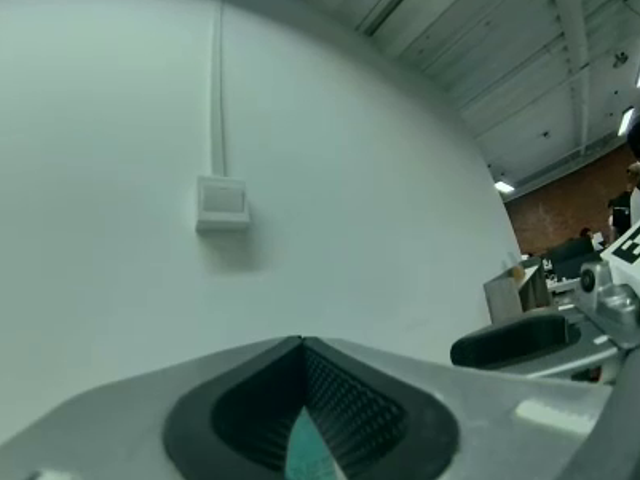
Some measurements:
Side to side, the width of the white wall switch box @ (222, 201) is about 3.1 inches.
